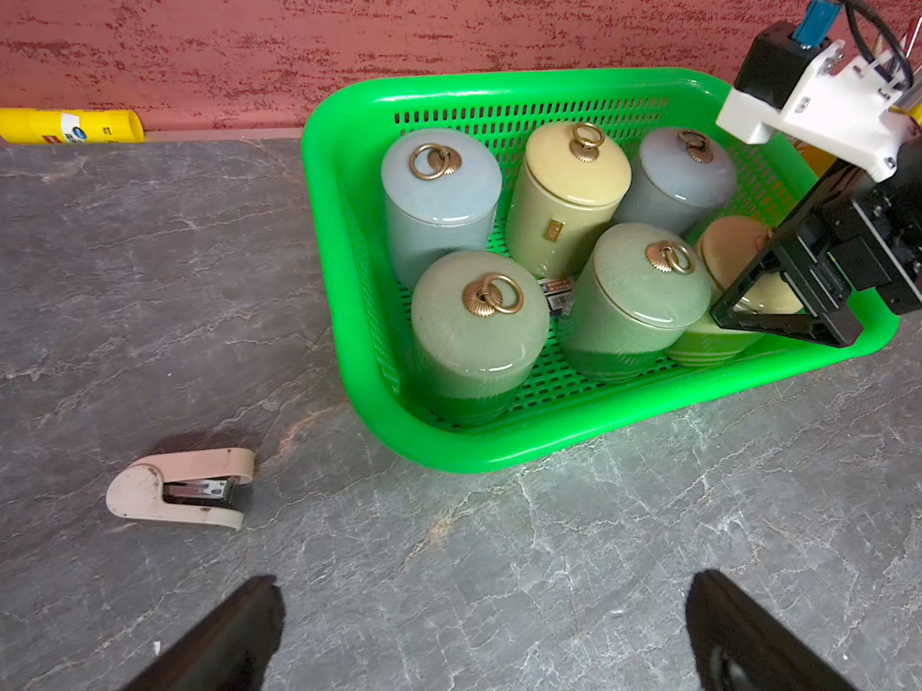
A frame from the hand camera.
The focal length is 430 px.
- Going by the photo, to move the pink stapler at pixel [182, 485] to where the green basket at pixel [472, 459] is, would you go right or left?
- Right
- From the camera's view, to reach the tan tea canister at pixel [728, 246], which way must the pink stapler at pixel [182, 485] travel horizontally?
- Right
- Tell me whether the pink stapler at pixel [182, 485] needs to go down or up in the image to reach the tan tea canister at pixel [728, 246].
- Up
- In the frame, which way do you look from the tan tea canister at pixel [728, 246] to find the green basket at pixel [472, 459]: down or up?
- Down
